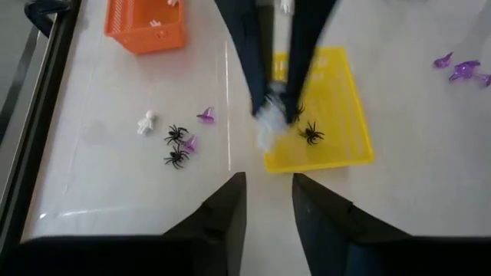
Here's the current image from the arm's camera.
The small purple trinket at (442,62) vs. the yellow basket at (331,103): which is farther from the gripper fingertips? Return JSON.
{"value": "small purple trinket"}
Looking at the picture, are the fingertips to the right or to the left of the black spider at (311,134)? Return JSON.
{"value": "left"}
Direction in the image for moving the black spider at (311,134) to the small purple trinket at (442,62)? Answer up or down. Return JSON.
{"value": "up"}
